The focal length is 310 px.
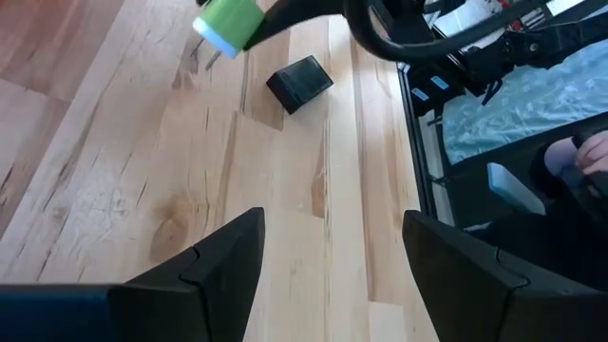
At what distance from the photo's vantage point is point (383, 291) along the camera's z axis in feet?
0.834

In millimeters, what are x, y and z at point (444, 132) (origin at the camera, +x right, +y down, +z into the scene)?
(1068, -315, 2376)

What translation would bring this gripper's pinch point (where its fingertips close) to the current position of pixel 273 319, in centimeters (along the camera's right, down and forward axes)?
(-3.0, 7.0, 7.6)

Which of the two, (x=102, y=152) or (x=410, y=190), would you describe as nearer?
(x=102, y=152)

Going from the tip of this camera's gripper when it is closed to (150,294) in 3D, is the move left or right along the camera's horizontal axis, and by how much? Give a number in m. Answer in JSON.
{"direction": "left", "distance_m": 0.032}

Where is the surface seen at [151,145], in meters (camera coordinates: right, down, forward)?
(-0.091, -0.016, 0.180)

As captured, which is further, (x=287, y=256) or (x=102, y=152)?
(x=287, y=256)

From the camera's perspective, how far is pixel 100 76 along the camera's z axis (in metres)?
0.177

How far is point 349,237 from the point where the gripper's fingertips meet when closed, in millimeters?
149

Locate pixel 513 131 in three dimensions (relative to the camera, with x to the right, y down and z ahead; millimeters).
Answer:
(1338, -268, 1969)

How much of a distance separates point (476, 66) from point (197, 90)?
0.584 m

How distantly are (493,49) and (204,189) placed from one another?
0.627 m

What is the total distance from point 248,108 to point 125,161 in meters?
0.099

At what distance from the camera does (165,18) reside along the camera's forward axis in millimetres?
221

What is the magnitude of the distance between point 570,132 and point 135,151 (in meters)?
2.228

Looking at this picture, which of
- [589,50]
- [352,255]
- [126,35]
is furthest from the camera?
[589,50]

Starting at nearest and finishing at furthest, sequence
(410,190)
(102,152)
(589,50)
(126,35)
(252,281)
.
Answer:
1. (252,281)
2. (102,152)
3. (126,35)
4. (410,190)
5. (589,50)

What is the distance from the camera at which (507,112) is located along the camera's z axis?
2047 mm

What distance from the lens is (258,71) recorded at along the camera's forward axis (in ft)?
0.856

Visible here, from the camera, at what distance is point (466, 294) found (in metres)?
0.071

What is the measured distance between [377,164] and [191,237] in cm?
20.5

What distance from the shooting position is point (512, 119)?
2007 mm

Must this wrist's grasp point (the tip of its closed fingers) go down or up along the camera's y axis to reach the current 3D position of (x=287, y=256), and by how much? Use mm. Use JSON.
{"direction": "down", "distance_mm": 37}

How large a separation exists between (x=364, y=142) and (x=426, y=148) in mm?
2208

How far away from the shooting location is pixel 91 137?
0.531 ft

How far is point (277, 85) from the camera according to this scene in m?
0.255

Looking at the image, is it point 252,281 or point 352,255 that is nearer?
point 252,281
